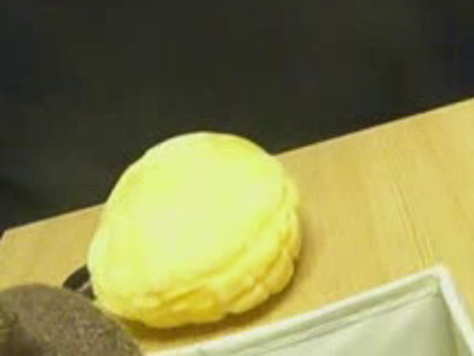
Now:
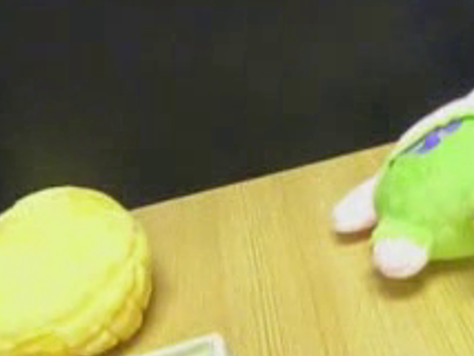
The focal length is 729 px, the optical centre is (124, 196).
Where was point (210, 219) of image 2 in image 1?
[349, 165]
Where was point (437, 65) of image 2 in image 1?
out of view
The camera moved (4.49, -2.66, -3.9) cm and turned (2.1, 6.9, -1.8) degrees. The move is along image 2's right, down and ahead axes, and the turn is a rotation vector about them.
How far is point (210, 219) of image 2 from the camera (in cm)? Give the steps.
In image 1: (349, 165)
Lens distortion: too large to triangulate
Estimated depth ~ 69.7 cm
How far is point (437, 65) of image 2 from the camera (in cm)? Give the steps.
In image 1: out of view, so can't triangulate
Estimated depth ~ 74.3 cm
